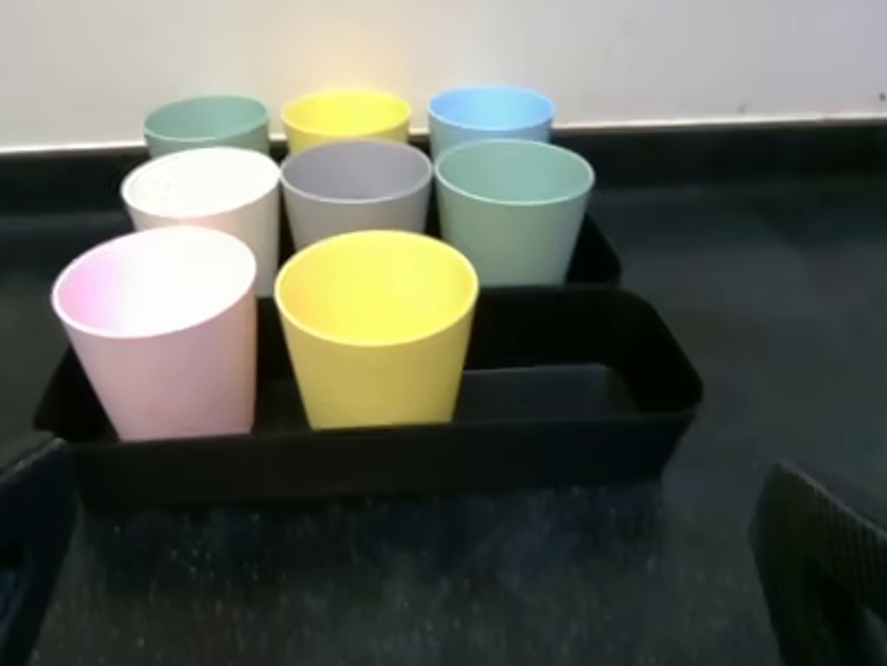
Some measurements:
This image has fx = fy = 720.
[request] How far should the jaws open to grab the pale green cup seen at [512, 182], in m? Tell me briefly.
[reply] Roughly 0.066 m.
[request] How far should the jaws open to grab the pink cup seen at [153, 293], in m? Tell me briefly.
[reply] Roughly 0.068 m.
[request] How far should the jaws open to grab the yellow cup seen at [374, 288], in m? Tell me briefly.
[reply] Roughly 0.065 m.
